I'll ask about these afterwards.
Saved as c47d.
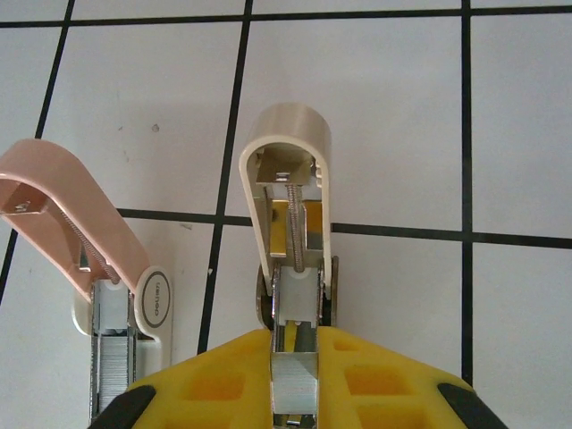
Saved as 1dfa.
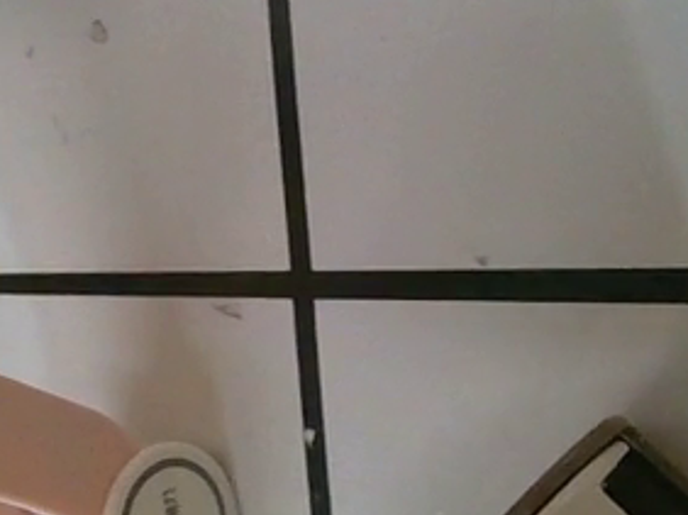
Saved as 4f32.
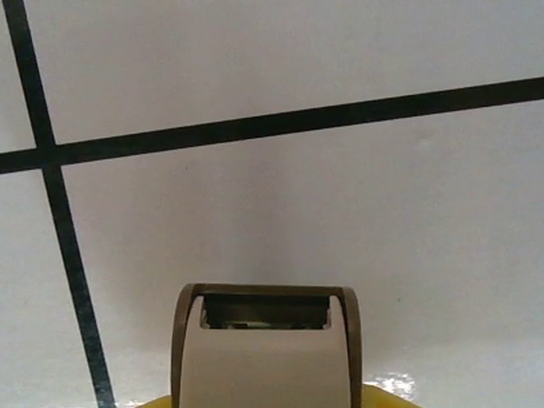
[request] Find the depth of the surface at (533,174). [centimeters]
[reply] 10.2 cm
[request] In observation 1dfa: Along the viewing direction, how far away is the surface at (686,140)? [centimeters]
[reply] 10.6 cm
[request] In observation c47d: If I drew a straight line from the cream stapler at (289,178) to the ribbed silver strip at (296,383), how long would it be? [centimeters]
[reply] 5.8 cm
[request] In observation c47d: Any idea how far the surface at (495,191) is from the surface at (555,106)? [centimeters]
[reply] 4.4 cm
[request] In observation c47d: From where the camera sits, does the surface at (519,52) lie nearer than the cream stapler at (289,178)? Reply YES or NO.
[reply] NO
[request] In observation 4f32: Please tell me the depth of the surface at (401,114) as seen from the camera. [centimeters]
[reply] 9.9 cm
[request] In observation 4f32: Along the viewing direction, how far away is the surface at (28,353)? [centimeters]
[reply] 10.9 cm
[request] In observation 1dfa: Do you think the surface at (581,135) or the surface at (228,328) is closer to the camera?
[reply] the surface at (581,135)
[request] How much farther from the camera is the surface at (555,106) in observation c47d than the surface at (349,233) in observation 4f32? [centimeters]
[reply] 3.7 cm
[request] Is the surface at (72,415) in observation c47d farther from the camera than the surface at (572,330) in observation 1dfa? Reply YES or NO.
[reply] YES
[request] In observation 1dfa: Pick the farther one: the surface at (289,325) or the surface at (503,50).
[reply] the surface at (289,325)
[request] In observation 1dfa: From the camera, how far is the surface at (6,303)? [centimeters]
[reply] 17.8 cm
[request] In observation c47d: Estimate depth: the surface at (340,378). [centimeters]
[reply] 6.5 cm
